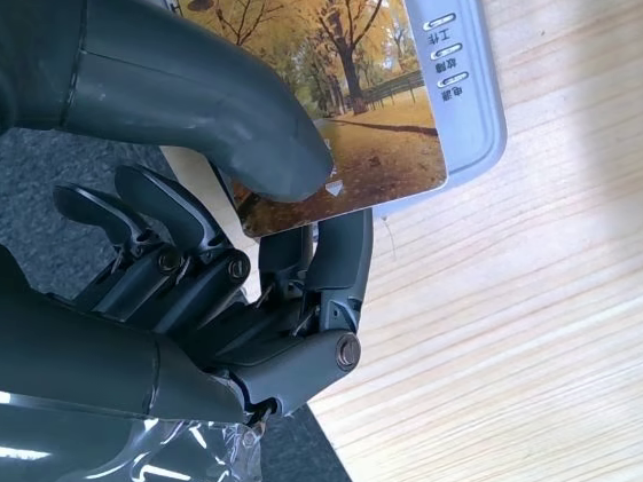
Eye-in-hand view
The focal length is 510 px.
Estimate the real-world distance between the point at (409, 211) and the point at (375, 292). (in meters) 0.044 m
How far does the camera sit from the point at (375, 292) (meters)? 0.248 m
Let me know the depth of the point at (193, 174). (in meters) 0.213 m
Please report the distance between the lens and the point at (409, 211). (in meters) 0.231 m
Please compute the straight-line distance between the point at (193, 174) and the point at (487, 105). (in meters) 0.122 m
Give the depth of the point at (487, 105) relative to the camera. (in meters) 0.199 m
